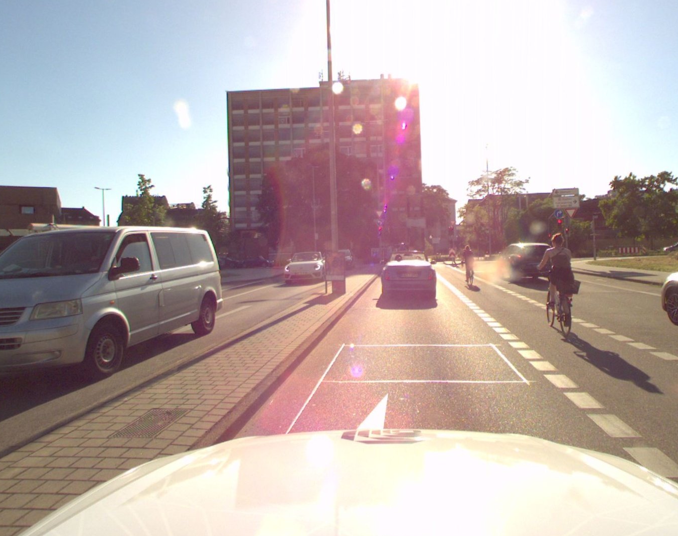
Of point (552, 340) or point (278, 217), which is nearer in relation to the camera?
point (552, 340)

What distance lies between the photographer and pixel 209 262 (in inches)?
380

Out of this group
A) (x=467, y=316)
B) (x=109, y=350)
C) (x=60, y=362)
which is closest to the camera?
(x=60, y=362)

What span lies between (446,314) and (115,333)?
22.4 feet

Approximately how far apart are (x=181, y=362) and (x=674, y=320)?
359 inches

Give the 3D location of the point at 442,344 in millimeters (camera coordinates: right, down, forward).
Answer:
(1627, 1168, 7542)

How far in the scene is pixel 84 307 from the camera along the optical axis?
20.2 feet

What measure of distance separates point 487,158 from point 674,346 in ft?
155

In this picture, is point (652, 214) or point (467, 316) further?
point (652, 214)

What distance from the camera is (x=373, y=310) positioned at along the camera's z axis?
39.1ft

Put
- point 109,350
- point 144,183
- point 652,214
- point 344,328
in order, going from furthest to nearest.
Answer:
point 652,214, point 144,183, point 344,328, point 109,350

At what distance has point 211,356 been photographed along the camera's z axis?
6561 millimetres

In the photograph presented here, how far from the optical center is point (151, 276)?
7406mm

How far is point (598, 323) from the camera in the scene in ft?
30.2

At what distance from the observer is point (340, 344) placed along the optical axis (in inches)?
304

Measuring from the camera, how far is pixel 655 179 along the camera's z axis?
2701 inches

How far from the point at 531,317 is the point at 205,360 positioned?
687 centimetres

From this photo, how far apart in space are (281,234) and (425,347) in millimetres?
69687

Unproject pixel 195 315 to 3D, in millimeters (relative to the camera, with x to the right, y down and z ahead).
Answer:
(-2485, 820, 8808)

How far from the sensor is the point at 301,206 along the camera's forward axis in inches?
3145

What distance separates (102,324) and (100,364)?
0.54 meters

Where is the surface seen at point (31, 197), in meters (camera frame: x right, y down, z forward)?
(-25.22, -5.85, 42.08)

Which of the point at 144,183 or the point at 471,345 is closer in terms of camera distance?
the point at 471,345
